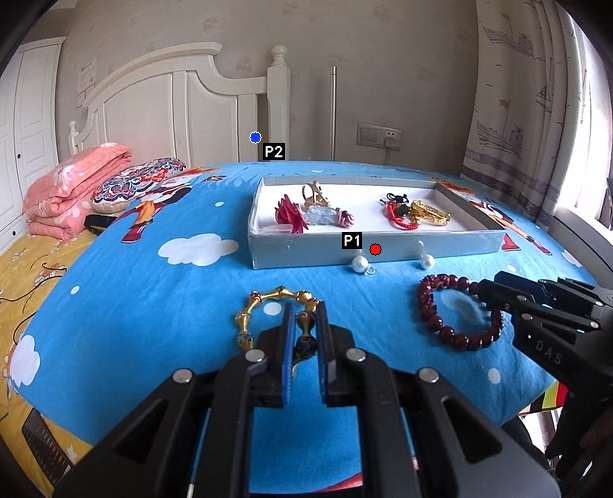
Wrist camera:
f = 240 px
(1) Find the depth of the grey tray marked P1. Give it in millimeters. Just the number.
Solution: 201
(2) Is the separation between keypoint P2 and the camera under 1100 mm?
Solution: Yep
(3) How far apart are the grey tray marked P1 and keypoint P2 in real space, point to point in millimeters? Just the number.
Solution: 820
